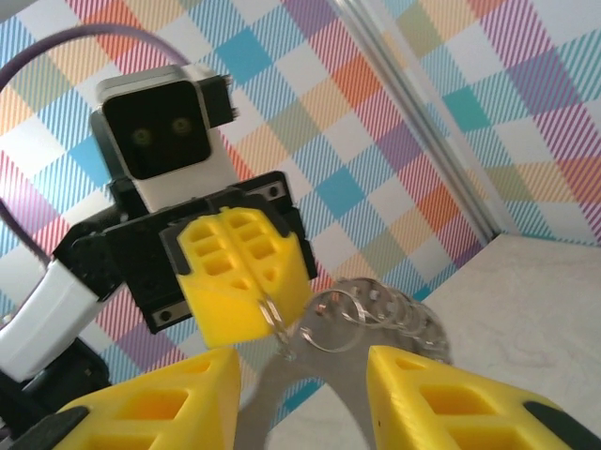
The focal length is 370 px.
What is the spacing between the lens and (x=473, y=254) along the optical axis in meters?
0.906

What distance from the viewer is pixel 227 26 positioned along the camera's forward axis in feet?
2.437

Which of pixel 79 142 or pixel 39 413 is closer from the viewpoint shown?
pixel 39 413

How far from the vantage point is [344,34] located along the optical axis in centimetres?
79.1

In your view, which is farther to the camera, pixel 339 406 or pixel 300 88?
pixel 300 88

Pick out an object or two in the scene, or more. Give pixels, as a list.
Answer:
- keyring [394, 314]

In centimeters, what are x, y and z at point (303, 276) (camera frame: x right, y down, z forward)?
(0.3, 2.1, 15.4)

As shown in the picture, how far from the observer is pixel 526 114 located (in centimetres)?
60.1

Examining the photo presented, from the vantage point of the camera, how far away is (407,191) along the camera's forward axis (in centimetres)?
85.2

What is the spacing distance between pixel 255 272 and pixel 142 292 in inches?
3.20

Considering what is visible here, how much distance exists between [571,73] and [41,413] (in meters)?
0.765

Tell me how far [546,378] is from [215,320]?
0.532 metres

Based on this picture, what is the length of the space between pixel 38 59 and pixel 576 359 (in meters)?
1.001

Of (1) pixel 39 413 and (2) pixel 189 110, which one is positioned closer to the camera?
(2) pixel 189 110

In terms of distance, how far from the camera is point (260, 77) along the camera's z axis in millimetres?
766

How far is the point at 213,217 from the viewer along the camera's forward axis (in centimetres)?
17.1

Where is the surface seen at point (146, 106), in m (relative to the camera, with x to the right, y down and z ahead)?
(-0.065, -0.052, 0.159)

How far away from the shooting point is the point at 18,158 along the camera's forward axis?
689 mm
